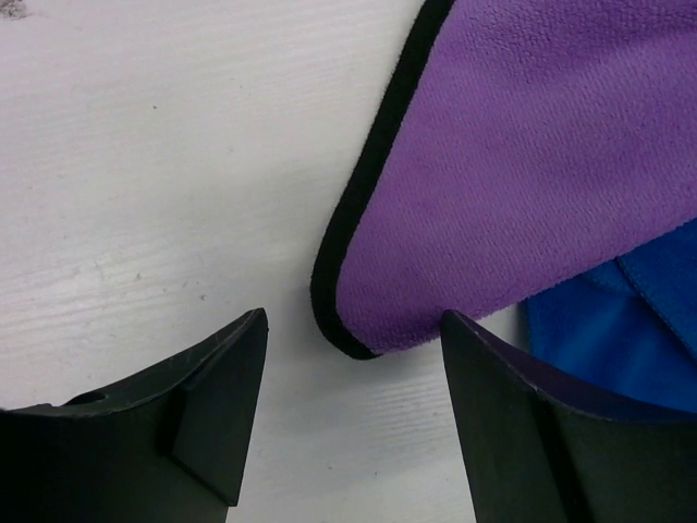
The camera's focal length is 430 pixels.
[INFO] gripper advance needed to reach the purple towel at 536,157: 2.1 inches
[INFO] left/right shift for the purple towel at 536,157: 2.7 inches right
